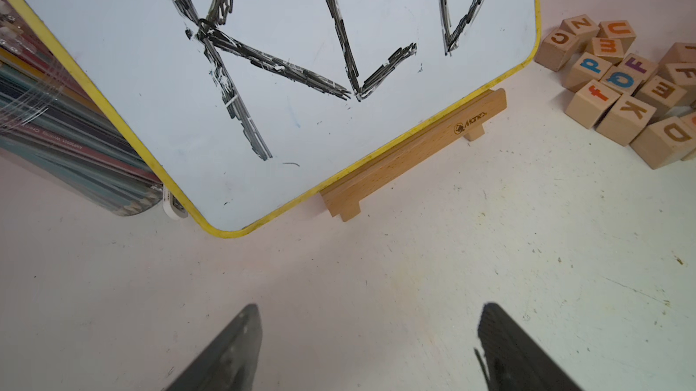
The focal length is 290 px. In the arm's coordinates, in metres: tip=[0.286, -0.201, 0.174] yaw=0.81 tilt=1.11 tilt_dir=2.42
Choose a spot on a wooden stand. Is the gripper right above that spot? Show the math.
Wooden stand: at (412, 161)
Going straight down, the gripper lands at: (390, 359)
Error right in the picture ≈ 0.028 m
Error up in the picture ≈ 0.132 m
Picture right, in the arm's axes = (cos(yaw), sin(yaw)) = (cos(0.81), sin(0.81)) = (0.689, 0.724)
Picture up, in the arm's axes = (-sin(yaw), cos(yaw)) = (-0.724, 0.689)
Move = error right × picture right + error up × picture up = 0.028 × (0.689, 0.724) + 0.132 × (-0.724, 0.689) = (-0.076, 0.111) m
New position = tip + move = (0.286, -0.201) + (-0.076, 0.111) = (0.210, -0.090) m
Length of the move = √((-0.076)² + 0.111²) = 0.135 m
Lined up (within 0.02 m)? 0.135 ≥ 0.02, so no
